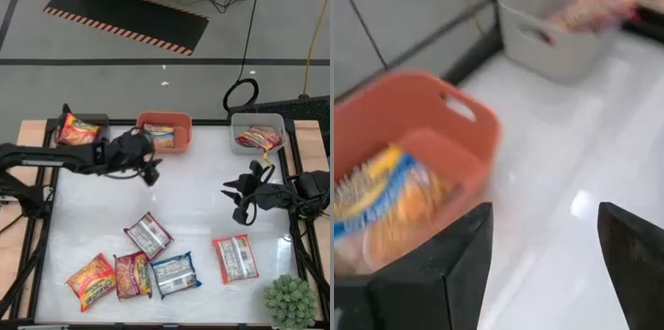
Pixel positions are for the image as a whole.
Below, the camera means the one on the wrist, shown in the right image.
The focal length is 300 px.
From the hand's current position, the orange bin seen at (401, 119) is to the left.
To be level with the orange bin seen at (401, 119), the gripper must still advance 22.2 cm.
